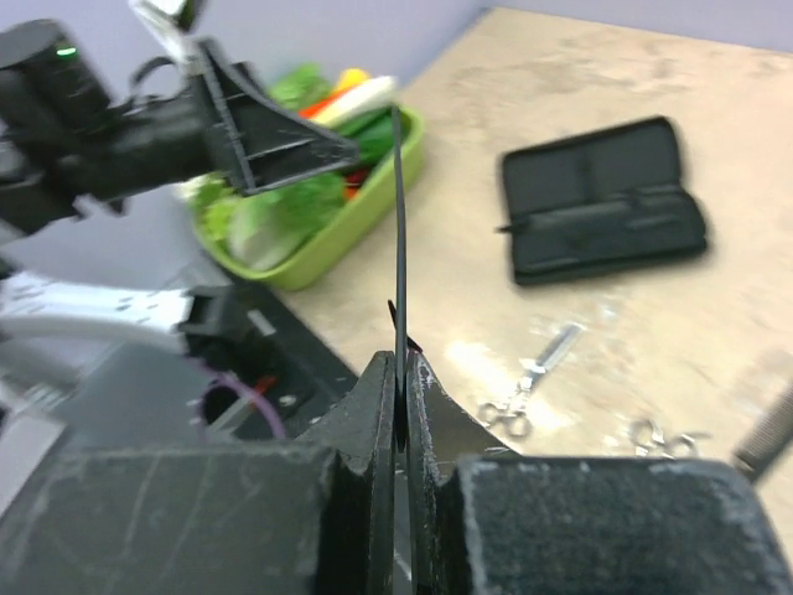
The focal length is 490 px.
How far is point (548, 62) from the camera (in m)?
0.81
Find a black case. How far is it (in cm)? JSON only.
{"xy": [599, 201], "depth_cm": 60.9}
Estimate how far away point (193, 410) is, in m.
0.67
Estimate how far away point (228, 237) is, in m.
0.68
